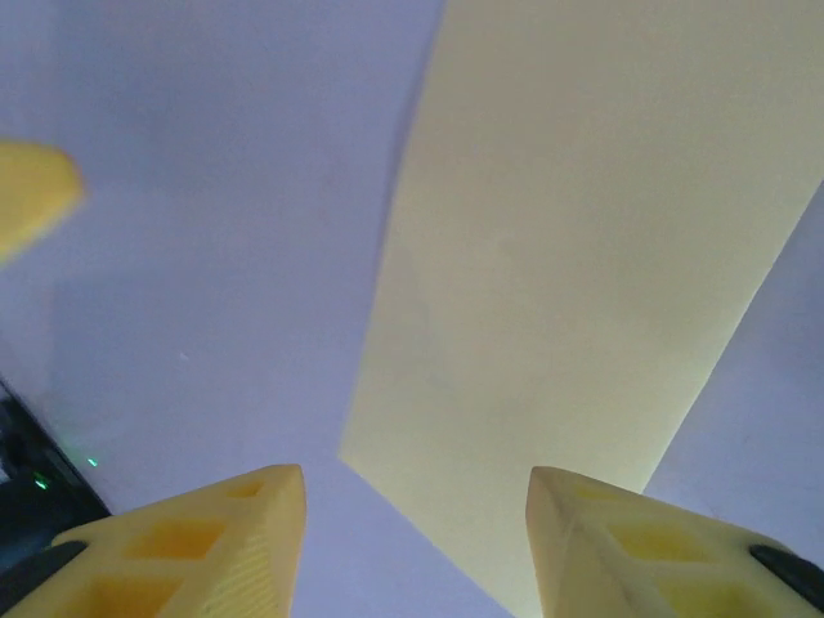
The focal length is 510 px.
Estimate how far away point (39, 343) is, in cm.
36.0
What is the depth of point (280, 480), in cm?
8.2
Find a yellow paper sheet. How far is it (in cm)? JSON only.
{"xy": [613, 166], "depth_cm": 12.3}
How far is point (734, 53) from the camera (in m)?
0.106
